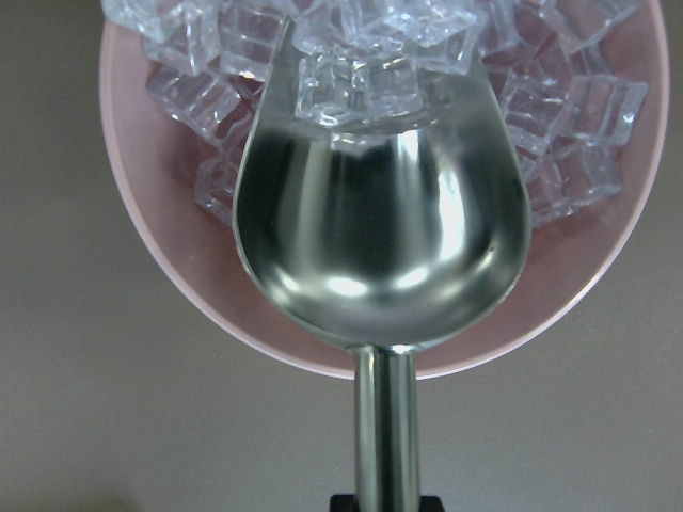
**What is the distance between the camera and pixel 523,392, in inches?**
Depth: 11 inches.

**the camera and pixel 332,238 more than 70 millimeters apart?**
yes

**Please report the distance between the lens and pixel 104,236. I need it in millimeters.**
258 millimeters, roughly.

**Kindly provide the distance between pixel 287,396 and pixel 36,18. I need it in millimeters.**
My estimate is 234 millimeters.

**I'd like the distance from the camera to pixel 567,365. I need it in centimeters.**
Roughly 29 centimeters from the viewpoint.

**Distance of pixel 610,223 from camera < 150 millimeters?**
no

